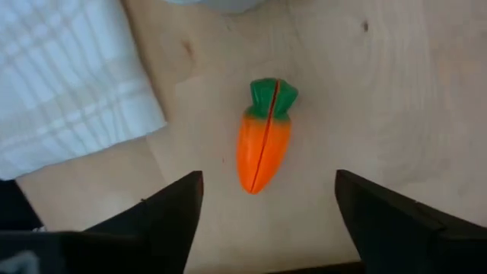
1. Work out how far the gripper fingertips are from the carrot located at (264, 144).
approx. 5.4 cm
